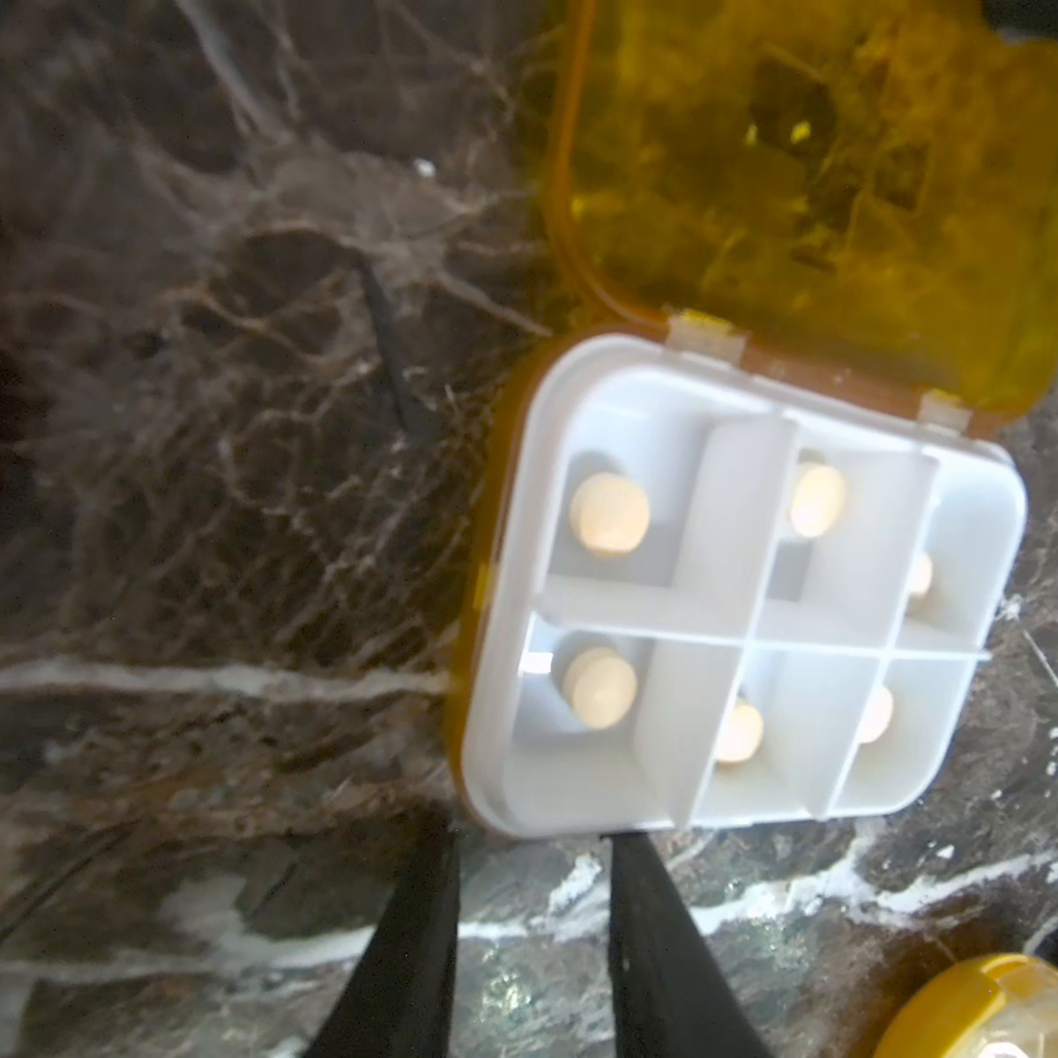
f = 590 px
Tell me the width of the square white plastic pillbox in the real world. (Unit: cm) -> Around 6.3cm.
